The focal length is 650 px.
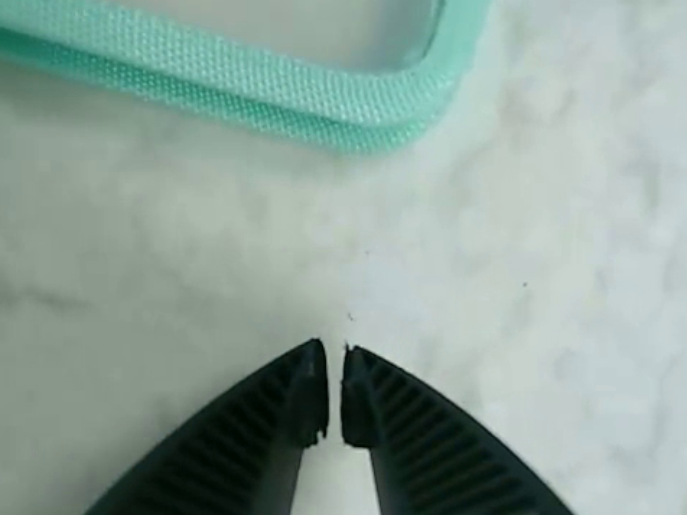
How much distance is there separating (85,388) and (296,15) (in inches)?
4.18

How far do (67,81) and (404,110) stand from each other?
0.08 meters

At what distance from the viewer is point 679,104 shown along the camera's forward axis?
178mm

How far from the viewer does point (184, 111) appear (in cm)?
16.5

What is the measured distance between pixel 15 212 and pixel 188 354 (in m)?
0.05

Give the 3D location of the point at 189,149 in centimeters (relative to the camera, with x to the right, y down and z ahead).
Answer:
(-3.8, -2.7, 16.5)

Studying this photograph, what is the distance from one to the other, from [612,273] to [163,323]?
0.384 ft

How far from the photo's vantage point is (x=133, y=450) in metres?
0.16

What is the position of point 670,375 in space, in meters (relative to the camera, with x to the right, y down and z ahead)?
(0.088, 0.032, 0.170)

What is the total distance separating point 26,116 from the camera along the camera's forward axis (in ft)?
0.54

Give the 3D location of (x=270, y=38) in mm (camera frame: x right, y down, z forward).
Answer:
(-18, -56, 169)

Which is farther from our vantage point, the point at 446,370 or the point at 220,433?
the point at 446,370

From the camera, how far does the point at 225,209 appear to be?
6.46 inches

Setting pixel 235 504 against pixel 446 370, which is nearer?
pixel 235 504

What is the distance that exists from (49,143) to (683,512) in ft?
0.61

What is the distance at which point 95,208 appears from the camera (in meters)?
0.16

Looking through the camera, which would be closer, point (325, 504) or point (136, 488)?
point (136, 488)

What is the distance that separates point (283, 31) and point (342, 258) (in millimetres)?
60

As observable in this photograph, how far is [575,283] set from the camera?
170mm

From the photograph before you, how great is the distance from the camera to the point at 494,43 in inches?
6.91

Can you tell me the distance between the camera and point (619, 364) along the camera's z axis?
0.17 m
